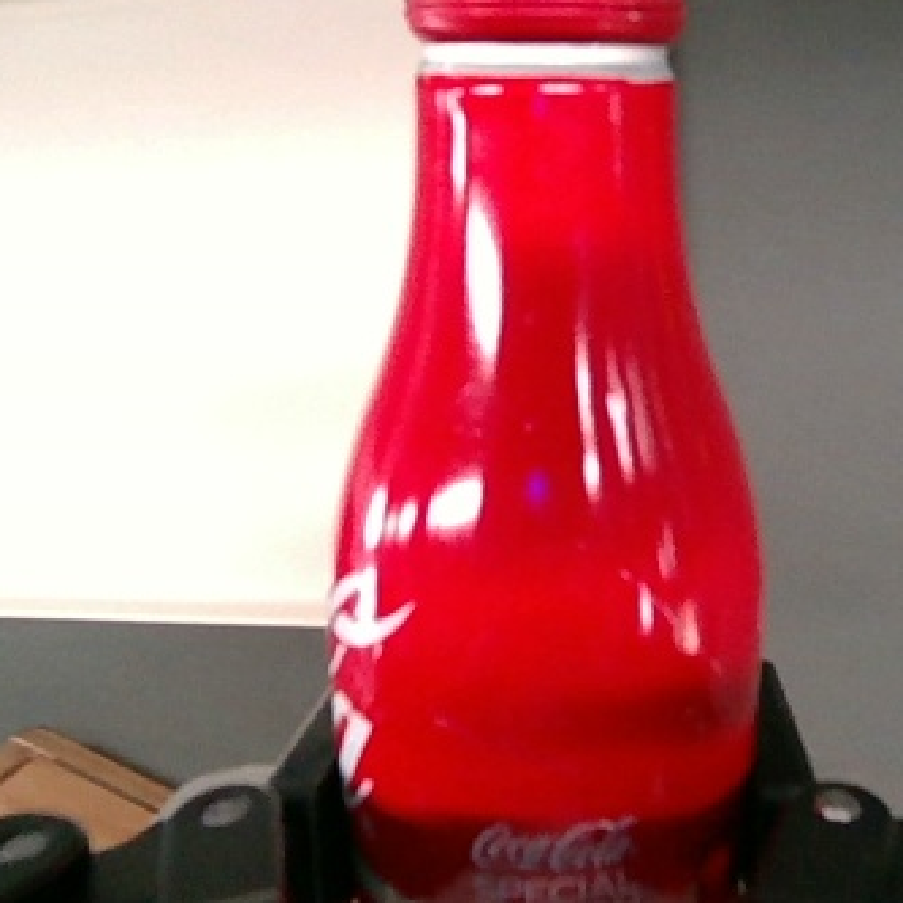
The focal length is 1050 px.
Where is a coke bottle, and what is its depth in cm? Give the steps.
Pixel: (549, 597)
Opposite edges: (364, 423), (730, 423)
Size in the image = 730 − 364 = 366 px
Physical size ≈ 4.3 cm
Distance = focal length × physical size ÷ size in the image = 1050 × 4.3 ÷ 366 = 12.3 cm
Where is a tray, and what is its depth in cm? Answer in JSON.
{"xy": [96, 204], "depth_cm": 42.0}
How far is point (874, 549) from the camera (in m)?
0.389
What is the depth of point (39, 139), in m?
0.420
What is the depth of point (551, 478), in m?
0.113
